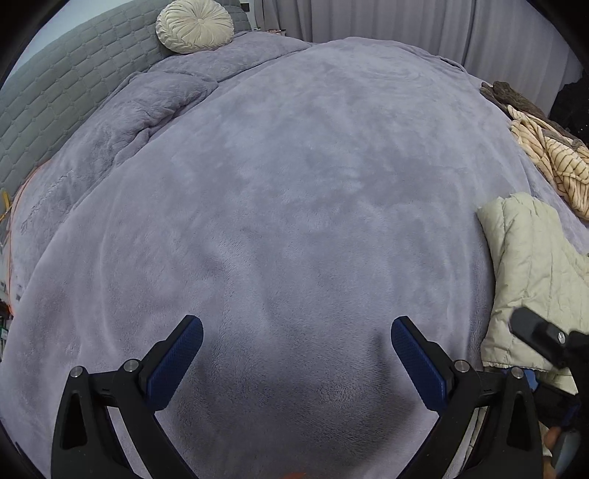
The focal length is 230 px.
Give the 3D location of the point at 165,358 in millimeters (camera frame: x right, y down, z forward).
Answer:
(-51, 41, 71)

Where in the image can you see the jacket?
(529,272)

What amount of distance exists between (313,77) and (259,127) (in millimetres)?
215

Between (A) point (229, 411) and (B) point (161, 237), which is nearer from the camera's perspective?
(A) point (229, 411)

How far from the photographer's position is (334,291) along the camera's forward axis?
0.16 m

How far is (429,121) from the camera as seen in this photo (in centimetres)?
26.5

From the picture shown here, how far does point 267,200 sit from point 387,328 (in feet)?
0.49

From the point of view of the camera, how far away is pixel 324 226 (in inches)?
7.32

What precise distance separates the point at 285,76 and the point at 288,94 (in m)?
0.10

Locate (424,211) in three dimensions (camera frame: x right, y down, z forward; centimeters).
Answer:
(12.2, -3.8, 19.1)

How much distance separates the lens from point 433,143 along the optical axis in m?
0.24

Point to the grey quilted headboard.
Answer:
[55, 95]

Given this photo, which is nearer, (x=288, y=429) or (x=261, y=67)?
(x=288, y=429)

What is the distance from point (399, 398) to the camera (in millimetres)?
118

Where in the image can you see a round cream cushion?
(194, 25)

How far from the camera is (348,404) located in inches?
4.70

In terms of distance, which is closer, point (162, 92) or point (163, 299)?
point (163, 299)

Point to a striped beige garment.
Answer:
(549, 158)

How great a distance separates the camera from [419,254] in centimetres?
17.0

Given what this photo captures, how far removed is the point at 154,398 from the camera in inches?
2.15

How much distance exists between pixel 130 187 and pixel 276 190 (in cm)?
20.0
